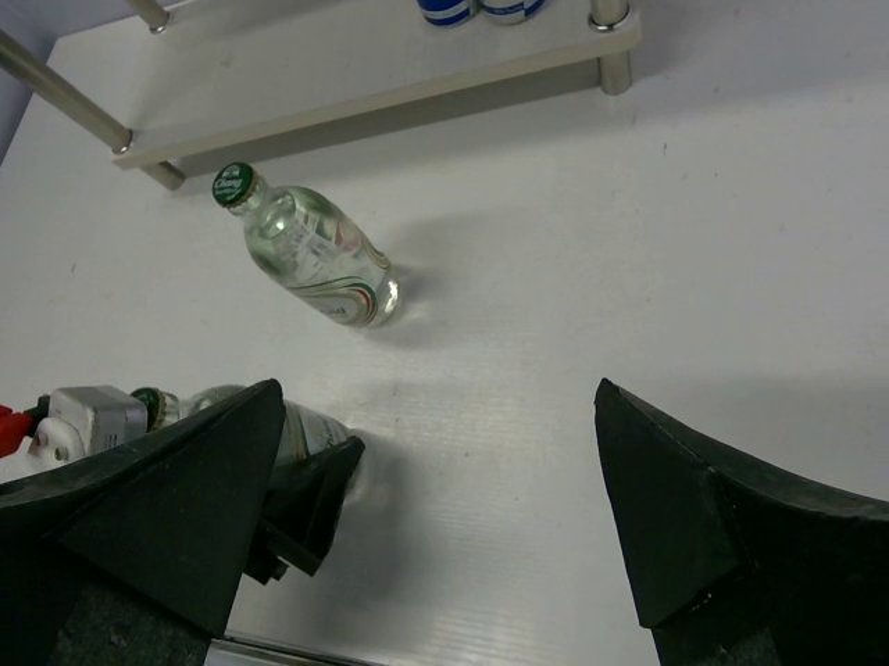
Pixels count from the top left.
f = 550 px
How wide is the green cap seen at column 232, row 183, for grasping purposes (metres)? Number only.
0.027
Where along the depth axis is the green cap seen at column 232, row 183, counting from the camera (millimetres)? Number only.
298
